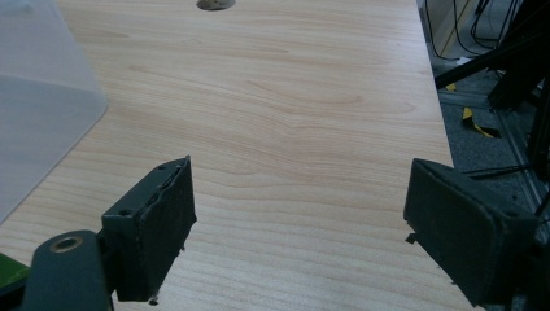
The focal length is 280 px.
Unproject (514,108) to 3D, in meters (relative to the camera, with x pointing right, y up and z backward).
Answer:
(0.931, 0.182, -1.086)

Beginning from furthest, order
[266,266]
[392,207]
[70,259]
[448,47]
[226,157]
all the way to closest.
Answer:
1. [448,47]
2. [226,157]
3. [392,207]
4. [266,266]
5. [70,259]

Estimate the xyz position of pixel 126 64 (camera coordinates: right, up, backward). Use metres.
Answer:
(-0.143, 0.088, -0.270)

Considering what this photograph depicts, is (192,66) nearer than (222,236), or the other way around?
(222,236)

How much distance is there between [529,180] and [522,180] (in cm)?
2.3

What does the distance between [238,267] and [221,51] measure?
21.6 centimetres

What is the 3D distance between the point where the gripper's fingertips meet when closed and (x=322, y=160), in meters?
0.082

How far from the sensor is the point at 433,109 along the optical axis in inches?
8.81

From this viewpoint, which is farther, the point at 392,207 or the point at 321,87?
the point at 321,87

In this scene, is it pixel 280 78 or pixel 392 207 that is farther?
pixel 280 78

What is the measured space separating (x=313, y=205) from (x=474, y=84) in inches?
53.67

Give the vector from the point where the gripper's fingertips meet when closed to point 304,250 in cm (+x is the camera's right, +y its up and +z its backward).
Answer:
(0.7, -4.5, -3.9)

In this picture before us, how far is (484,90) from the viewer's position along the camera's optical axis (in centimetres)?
117.6

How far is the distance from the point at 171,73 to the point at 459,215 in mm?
253

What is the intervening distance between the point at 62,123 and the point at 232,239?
14.3 cm

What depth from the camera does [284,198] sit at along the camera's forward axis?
0.172m

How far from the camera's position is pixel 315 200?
171 millimetres

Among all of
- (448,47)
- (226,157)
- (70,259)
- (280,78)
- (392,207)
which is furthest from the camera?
(448,47)

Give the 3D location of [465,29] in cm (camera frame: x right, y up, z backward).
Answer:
(89.7, 59.4, -131.7)

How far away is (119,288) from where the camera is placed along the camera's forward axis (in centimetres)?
6.6

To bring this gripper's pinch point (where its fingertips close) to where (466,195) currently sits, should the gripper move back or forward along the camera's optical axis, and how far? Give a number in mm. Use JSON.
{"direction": "back", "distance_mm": 41}

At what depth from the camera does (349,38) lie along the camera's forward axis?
29.8 centimetres

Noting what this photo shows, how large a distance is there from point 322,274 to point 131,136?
16.3cm

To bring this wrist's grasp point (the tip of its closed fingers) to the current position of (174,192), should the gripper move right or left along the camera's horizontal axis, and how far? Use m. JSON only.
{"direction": "left", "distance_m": 0.037}

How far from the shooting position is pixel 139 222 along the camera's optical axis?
63 mm

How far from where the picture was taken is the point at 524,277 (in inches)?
2.46

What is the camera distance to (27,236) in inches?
6.22
